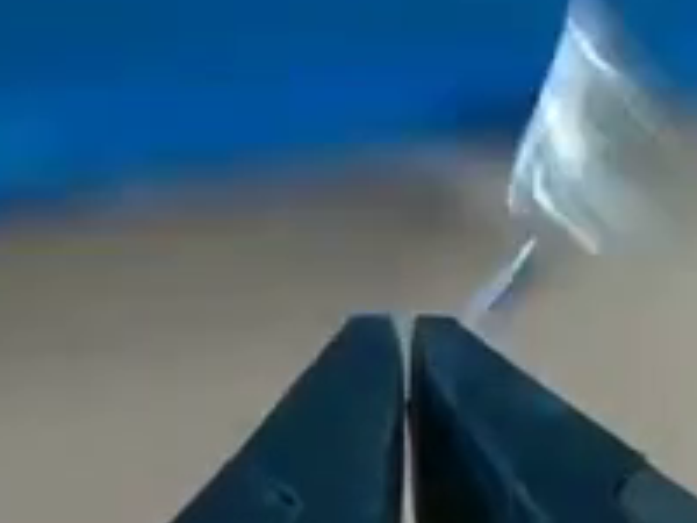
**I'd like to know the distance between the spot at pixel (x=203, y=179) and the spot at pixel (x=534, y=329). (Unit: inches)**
3 in

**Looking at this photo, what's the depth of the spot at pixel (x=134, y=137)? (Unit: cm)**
21 cm

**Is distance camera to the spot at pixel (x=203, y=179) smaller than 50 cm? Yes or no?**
yes

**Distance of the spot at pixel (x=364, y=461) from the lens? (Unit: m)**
0.08 m

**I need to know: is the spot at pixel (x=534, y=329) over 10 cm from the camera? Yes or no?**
yes

